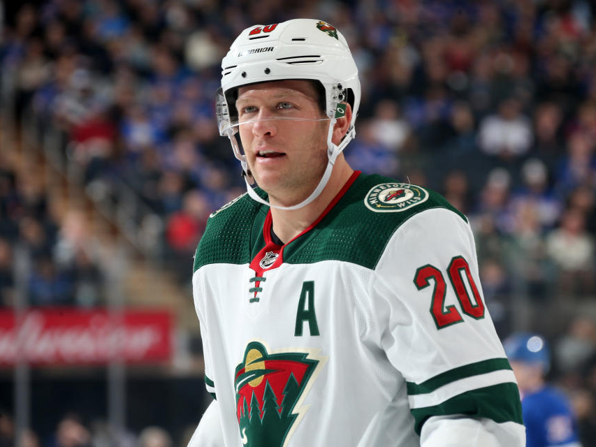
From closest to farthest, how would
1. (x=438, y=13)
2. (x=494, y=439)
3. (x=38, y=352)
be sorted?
(x=494, y=439) < (x=38, y=352) < (x=438, y=13)

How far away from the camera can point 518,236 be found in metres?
14.1

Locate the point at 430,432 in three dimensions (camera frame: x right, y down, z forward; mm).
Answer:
(239, 377, 3381)

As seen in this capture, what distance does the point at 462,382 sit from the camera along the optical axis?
3279 mm

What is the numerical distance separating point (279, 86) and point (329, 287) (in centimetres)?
49

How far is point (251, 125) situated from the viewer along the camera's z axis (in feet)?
12.8

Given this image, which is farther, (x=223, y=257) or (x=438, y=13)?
(x=438, y=13)

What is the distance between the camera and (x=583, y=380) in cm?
1329

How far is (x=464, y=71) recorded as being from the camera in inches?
835

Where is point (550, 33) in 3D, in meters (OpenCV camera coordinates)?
(3.12, -2.35, 23.23)

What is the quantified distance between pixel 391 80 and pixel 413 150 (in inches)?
84.0

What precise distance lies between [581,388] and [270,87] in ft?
31.9

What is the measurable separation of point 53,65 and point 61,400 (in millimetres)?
8006

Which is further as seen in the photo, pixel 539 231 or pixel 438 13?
pixel 438 13

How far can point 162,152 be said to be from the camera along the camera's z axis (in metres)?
19.3

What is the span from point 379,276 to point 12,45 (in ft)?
59.1

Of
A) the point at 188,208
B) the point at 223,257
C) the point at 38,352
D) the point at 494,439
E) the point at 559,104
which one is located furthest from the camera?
the point at 559,104

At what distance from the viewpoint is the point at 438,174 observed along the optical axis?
17.4 m

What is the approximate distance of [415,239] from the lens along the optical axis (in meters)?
3.47

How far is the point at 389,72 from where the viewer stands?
68.8ft

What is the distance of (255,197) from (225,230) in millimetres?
328

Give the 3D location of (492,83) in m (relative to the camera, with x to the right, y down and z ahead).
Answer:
(2.08, -1.50, 20.08)

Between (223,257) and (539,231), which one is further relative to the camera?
(539,231)
